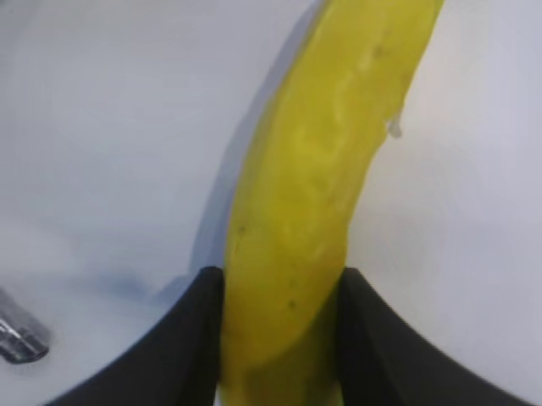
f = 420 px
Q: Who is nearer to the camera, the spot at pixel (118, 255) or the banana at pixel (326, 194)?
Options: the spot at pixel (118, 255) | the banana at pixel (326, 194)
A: the banana at pixel (326, 194)
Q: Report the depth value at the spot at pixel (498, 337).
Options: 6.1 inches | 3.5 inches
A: 6.1 inches
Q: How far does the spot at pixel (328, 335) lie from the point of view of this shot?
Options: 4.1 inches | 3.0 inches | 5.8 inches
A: 4.1 inches
